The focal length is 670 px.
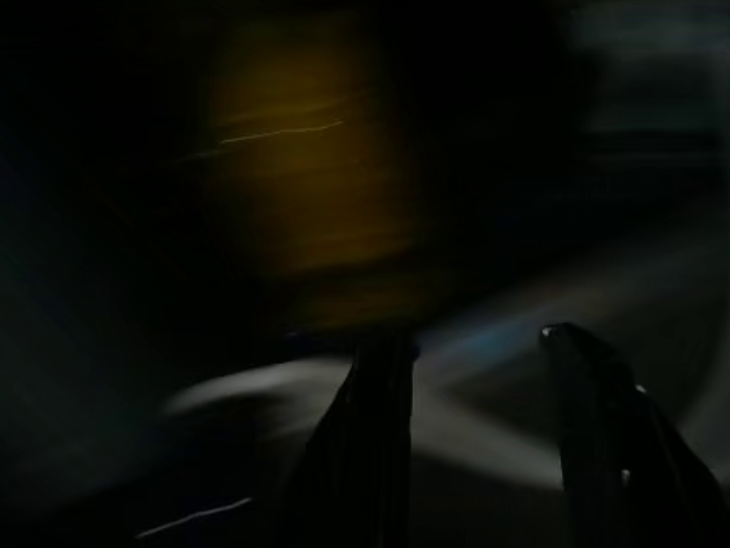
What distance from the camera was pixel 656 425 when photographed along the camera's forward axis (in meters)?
0.078

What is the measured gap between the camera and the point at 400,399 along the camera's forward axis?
8.6cm

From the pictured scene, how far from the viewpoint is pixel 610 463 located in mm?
76

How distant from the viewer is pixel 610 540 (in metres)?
0.073
